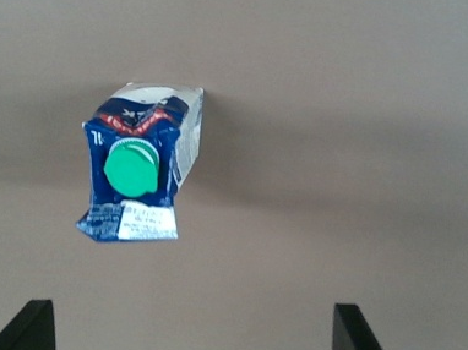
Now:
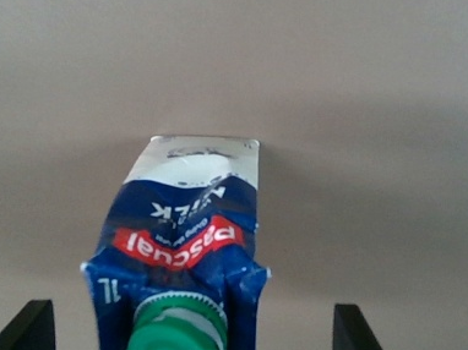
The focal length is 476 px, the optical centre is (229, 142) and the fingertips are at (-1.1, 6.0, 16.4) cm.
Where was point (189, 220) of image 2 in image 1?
[144, 116]
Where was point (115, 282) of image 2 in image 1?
[100, 133]
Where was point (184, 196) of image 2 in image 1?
[143, 107]
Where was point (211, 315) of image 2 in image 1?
[150, 150]
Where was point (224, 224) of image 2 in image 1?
[162, 112]
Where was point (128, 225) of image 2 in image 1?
[108, 114]
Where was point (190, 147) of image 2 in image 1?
[152, 86]
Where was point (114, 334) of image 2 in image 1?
[98, 160]
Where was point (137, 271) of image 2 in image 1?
[112, 129]
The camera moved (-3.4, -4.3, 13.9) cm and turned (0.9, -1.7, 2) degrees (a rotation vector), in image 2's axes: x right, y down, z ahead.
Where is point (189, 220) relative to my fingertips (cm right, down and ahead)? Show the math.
Same point in image 1: (144, 116)
Lens distortion: small
With the camera's turn undone = (144, 116) rotated by (-0.9, 1.7, -2) degrees = (158, 126)
Disparity in y = 126 - 220 = -94 px
Pixels from centre = 126 - 142 = -16 px
Depth = (focal length * move down - pixels from centre * move ahead) / disparity = (476 * (-4.3) - (-16) * 13.9) / (-94) = (-2046.8 - (-222.4)) / (-94) = -1824.4 / (-94) = 19.4 cm
Right of the camera = (x - centre x) * depth / focal length = (189 - 229) * 19.4 / 476 = -1.6 cm
Down from the camera = (y - centre y) * depth / focal length = (220 - 142) * 19.4 / 476 = 3.2 cm
From the fingertips = (right, down, depth) - fingertips = (-1.6, 3.2, 19.4) - (-1.1, 6.0, 16.4) = (-0.5, -2.8, 3.0) cm
Between the fingers? no
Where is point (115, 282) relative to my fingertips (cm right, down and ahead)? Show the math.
Same point in image 1: (100, 133)
Lens distortion: small
With the camera's turn undone = (100, 133) rotated by (-0.9, 1.7, -2) degrees = (115, 145)
Disparity in y = 145 - 282 = -137 px
Pixels from centre = 145 - 142 = 3 px
Depth = (focal length * move down - pixels from centre * move ahead) / disparity = (476 * (-4.3) - 3 * 13.9) / (-137) = (-2046.8 - 41.7) / (-137) = -2088.5 / (-137) = 15.2 cm
Right of the camera = (x - centre x) * depth / focal length = (115 - 229) * 15.2 / 476 = -3.6 cm
Down from the camera = (y - centre y) * depth / focal length = (282 - 142) * 15.2 / 476 = 4.5 cm
From the fingertips = (right, down, depth) - fingertips = (-3.6, 4.5, 15.2) - (-1.1, 6.0, 16.4) = (-2.5, -1.5, -1.2) cm
Between the fingers? maybe
